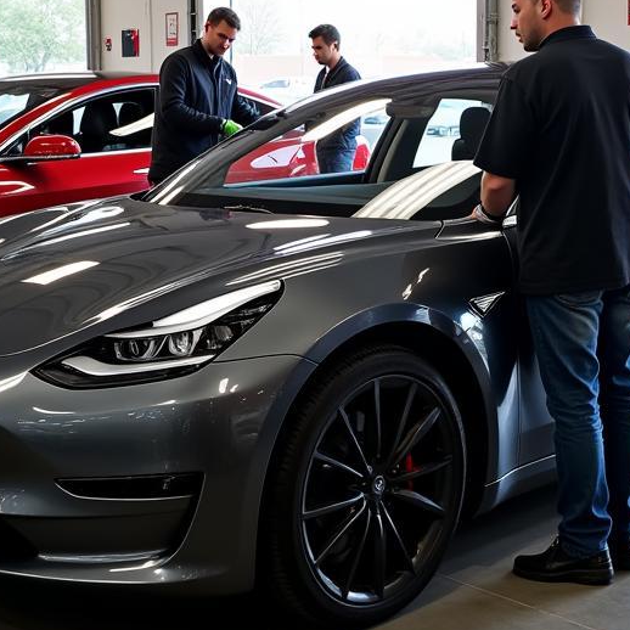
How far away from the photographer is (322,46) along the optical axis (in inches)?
302

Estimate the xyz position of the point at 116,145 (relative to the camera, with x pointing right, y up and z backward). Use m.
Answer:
(-1.04, 0.89, -6.52)

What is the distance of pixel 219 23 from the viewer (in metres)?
6.24

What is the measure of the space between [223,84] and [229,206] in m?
2.74

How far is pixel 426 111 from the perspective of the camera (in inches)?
151

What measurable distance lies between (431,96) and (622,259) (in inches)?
38.3

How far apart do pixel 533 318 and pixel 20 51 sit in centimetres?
1430

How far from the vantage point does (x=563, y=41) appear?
10.4ft

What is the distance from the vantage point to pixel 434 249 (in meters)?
3.14

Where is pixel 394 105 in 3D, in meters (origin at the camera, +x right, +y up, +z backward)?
(0.25, 0.67, -3.90)

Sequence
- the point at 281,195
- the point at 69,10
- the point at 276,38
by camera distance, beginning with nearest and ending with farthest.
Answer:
1. the point at 281,195
2. the point at 276,38
3. the point at 69,10

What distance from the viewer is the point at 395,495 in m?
3.03

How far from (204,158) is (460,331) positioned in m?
1.35

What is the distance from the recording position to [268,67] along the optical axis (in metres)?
12.7

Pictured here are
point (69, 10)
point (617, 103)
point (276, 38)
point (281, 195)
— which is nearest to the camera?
point (617, 103)

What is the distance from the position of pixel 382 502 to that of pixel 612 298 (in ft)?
2.75

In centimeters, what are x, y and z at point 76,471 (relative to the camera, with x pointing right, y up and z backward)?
(-50, -32, -265)

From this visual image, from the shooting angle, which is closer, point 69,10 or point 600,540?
point 600,540

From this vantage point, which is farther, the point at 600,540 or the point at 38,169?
the point at 38,169

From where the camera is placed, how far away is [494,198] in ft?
10.3

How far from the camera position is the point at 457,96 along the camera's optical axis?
149 inches

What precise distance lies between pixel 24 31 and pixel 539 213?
46.2 ft
